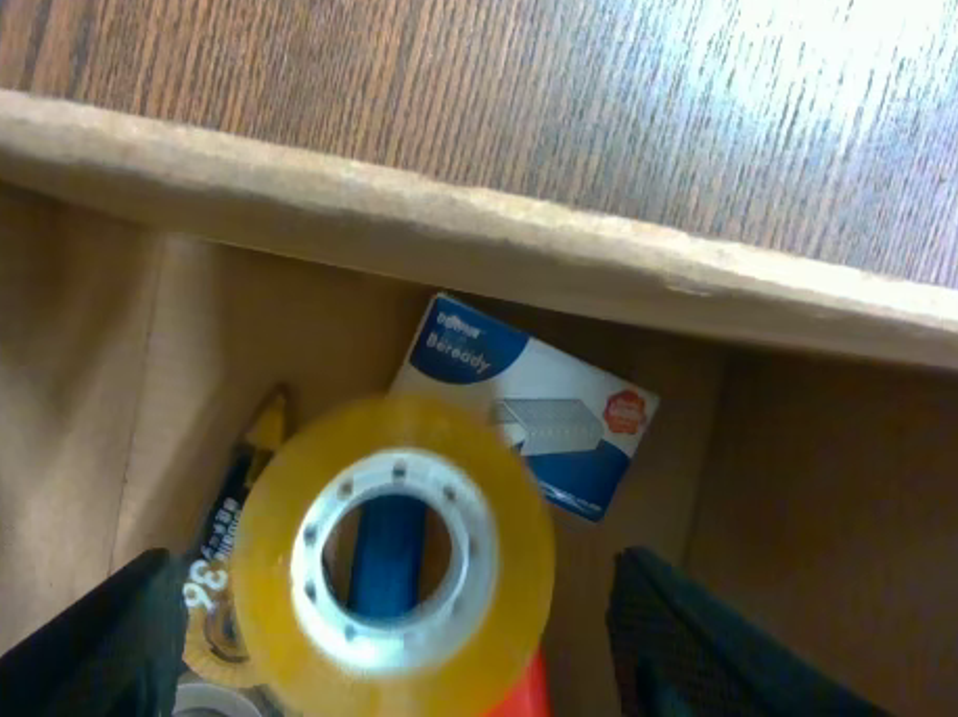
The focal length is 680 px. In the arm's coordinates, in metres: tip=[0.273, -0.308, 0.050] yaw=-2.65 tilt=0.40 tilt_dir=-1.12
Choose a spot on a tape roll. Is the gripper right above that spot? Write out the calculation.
Tape roll: at (425, 663)
Going straight down, the gripper lands at: (396, 491)
Offset right in the image: about 0.005 m
Offset up in the image: about -0.021 m
Image right, in the arm's axes = (cos(yaw), sin(yaw)) = (cos(-2.65), sin(-2.65)) = (-0.882, -0.472)
Image up, in the arm's axes = (-sin(yaw), cos(yaw)) = (0.472, -0.882)
Move = offset right * image right + offset up * image up = 0.005 * (-0.882, -0.472) + (-0.021) * (0.472, -0.882) = (-0.014, 0.016) m
Goal = tip + move = (0.273, -0.308) + (-0.014, 0.016) = (0.259, -0.292) m
Length of the move = sqrt((-0.014)^2 + 0.016^2) = 0.021 m
Lined up (within 0.02 m)? 0.021 >= 0.02, so no
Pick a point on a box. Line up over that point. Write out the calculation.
Box: at (567, 412)
Going straight down, the gripper lands at: (396, 491)
Offset right in the image: about 0.034 m
Offset up in the image: about 0.017 m
Image right, in the arm's axes = (cos(yaw), sin(yaw)) = (cos(-2.65), sin(-2.65)) = (-0.882, -0.472)
Image up, in the arm's axes = (-sin(yaw), cos(yaw)) = (0.472, -0.882)
Move = offset right * image right + offset up * image up = 0.034 * (-0.882, -0.472) + 0.017 * (0.472, -0.882) = (-0.022, -0.031) m
Goal = tip + move = (0.273, -0.308) + (-0.022, -0.031) = (0.251, -0.339) m
Length of the move = sqrt((-0.022)^2 + (-0.031)^2) = 0.038 m
Lined up before the move (within 0.02 m)? 0.038 >= 0.02, so no
